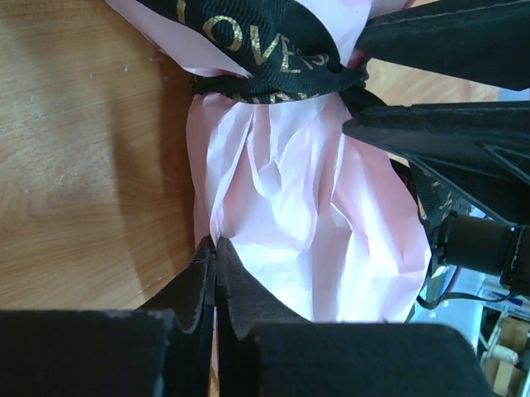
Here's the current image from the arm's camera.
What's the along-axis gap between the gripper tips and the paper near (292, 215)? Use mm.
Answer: 7 mm
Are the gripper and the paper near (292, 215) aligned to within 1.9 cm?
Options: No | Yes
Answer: No
